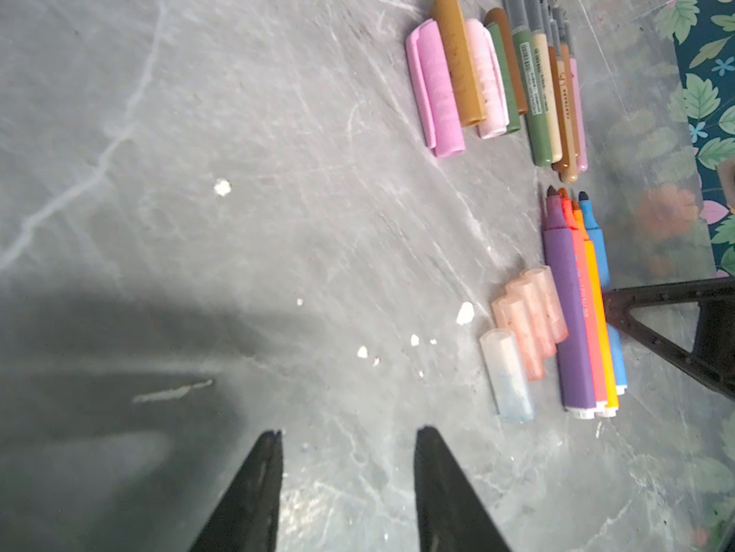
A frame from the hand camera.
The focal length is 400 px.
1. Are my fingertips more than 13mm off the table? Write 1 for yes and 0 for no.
1
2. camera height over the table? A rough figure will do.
Roughly 110mm
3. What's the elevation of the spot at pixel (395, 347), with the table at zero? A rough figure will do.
Roughly 0mm
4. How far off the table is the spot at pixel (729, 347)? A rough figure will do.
Roughly 67mm
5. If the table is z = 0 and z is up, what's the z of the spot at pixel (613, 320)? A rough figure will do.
Roughly 17mm
